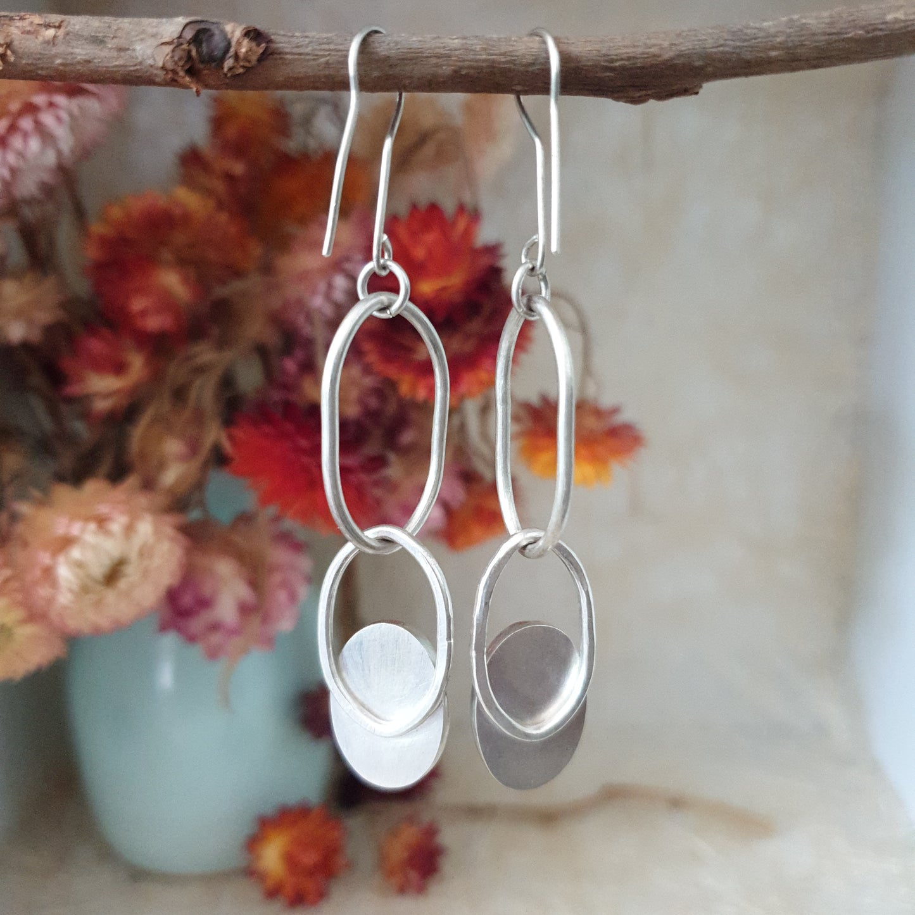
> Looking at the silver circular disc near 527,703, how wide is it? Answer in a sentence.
The width across the silver circular disc near 527,703 works out to 1.0cm.
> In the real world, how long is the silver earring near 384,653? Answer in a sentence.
The actual length of the silver earring near 384,653 is close to 6.8cm.
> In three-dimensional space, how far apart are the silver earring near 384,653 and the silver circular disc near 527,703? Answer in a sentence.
The direct distance between the silver earring near 384,653 and the silver circular disc near 527,703 works out to 1.4cm.
